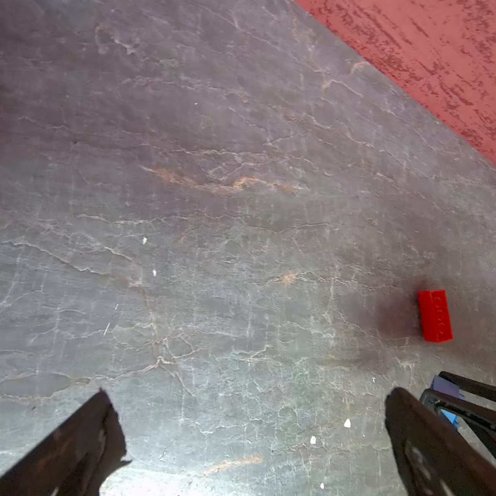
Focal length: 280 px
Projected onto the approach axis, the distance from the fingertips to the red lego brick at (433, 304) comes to 9in.
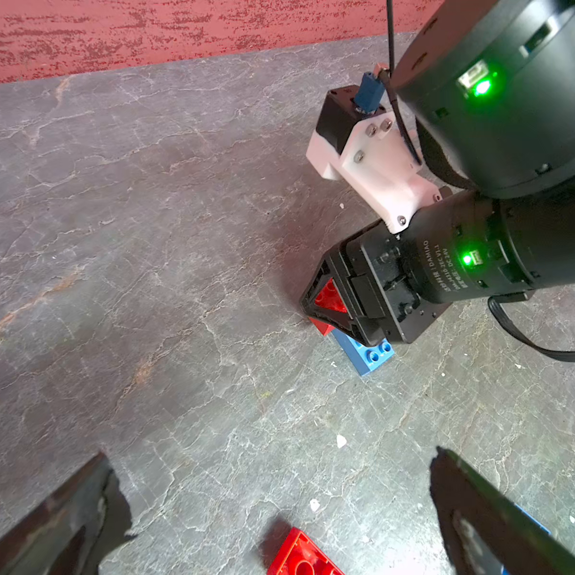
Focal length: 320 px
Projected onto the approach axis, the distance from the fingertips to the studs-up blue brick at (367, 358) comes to 6in.
